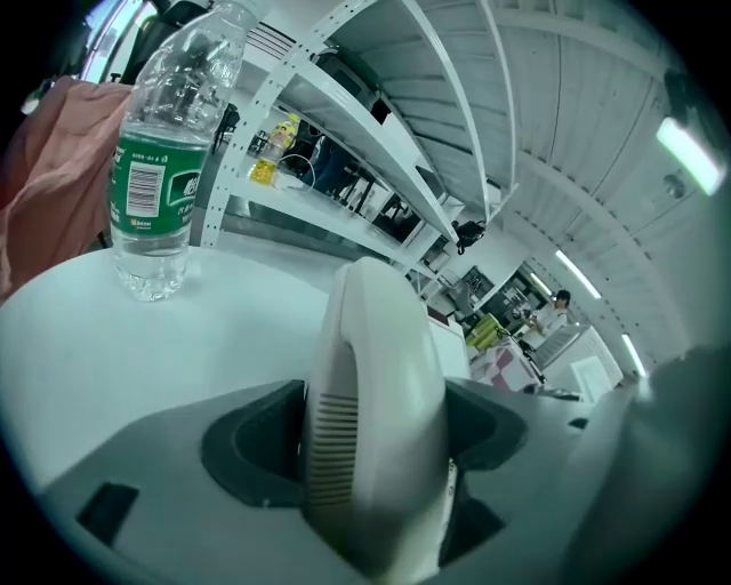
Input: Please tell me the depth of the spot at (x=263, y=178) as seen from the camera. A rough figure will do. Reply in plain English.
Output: The range from the camera to the spot at (x=263, y=178) is 43 cm.
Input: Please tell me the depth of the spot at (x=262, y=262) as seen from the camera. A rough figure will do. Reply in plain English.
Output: The range from the camera to the spot at (x=262, y=262) is 91 cm.
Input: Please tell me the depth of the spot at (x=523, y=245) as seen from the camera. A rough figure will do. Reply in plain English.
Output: The range from the camera to the spot at (x=523, y=245) is 366 cm.
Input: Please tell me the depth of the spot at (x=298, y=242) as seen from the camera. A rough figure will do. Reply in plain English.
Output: The range from the camera to the spot at (x=298, y=242) is 129 cm.
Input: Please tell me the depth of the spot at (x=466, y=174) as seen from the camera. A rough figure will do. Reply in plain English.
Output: The range from the camera to the spot at (x=466, y=174) is 105 cm.
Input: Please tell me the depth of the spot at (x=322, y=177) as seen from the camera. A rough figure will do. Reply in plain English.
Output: The range from the camera to the spot at (x=322, y=177) is 142 cm.
